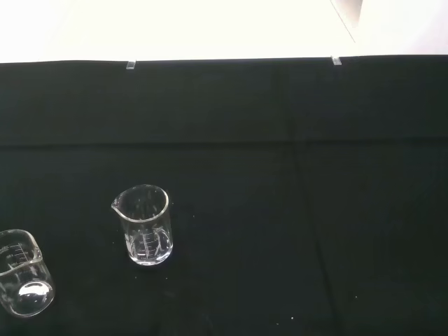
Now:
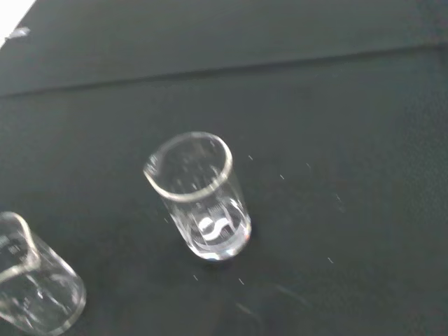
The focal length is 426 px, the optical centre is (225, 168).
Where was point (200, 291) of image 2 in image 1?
[139, 285]
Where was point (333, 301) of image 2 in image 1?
[222, 289]
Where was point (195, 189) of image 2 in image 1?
[140, 220]
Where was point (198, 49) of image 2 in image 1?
[134, 124]
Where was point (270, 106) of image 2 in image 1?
[187, 170]
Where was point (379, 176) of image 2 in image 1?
[252, 219]
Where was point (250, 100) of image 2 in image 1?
[173, 165]
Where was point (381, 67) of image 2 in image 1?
[257, 152]
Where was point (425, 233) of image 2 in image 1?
[275, 252]
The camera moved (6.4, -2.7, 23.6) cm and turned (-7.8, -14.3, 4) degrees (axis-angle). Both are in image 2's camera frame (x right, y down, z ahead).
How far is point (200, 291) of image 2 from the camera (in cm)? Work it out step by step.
In image 1: (139, 285)
Lens distortion: small
With the camera's turn undone = (139, 285) rotated by (7.8, 14.3, -4) degrees = (253, 225)
Disparity in y = 225 - 291 = -66 px
Pixels from centre = 225 - 168 = 57 px
Depth = (focal length × move down - pixels from centre × move ahead) / disparity = (426 × (-2.7) - 57 × 23.6) / (-66) = (-1150.2 - 1345.2) / (-66) = -2495.4 / (-66) = 37.8 cm
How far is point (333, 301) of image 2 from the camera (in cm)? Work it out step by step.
In image 1: (222, 289)
Lens distortion: small
With the camera's turn undone = (222, 289) rotated by (7.8, 14.3, -4) degrees = (336, 227)
Disparity in y = 227 - 301 = -74 px
Pixels from centre = 227 - 168 = 59 px
Depth = (focal length × move down - pixels from centre × move ahead) / disparity = (426 × (-2.7) - 59 × 23.6) / (-74) = (-1150.2 - 1392.4) / (-74) = -2542.6 / (-74) = 34.4 cm
